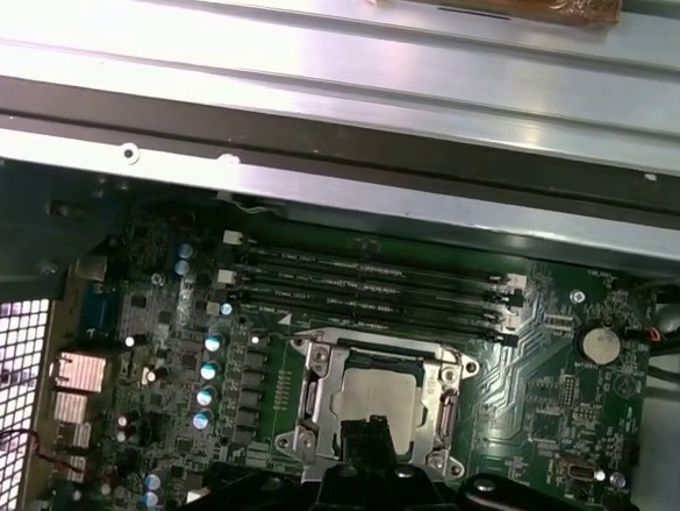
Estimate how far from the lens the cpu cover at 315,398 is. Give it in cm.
About 24 cm
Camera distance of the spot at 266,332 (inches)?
About 10 in
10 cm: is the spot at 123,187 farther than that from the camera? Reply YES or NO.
YES
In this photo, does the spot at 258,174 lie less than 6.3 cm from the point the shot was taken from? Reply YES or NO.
NO
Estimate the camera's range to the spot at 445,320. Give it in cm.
About 25 cm
